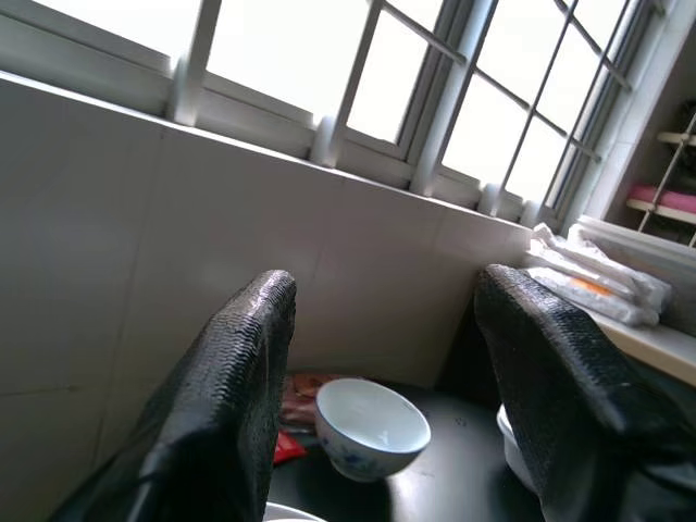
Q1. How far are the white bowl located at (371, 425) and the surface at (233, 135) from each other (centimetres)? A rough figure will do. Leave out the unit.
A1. 34

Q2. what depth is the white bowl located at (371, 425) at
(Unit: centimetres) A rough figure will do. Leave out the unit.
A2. 45

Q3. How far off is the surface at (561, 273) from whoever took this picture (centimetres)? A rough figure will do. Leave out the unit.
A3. 78

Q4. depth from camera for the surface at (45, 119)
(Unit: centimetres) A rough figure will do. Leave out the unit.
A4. 30

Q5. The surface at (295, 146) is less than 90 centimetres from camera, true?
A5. Yes.

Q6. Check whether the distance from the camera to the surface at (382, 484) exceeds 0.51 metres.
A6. No.

